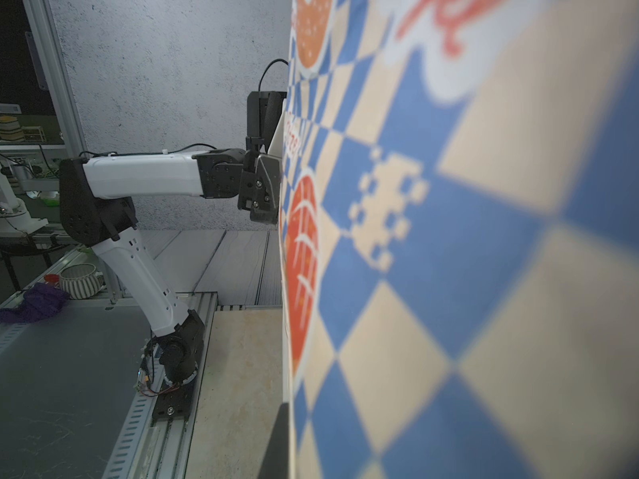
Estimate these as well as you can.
What depth would a depth sensor at the camera report for the spot at pixel (8, 214)? (in centimeters) -> 92.0
does the spot at pixel (112, 196) exceed 28 cm in distance from the camera
(Y/N) -> Y.
Where along the depth axis is the spot at pixel (225, 352), counting from the camera? (in centimeters) -> 63.2
Need depth of the spot at pixel (44, 217) from the camera. (in centimeters) -> 102.1
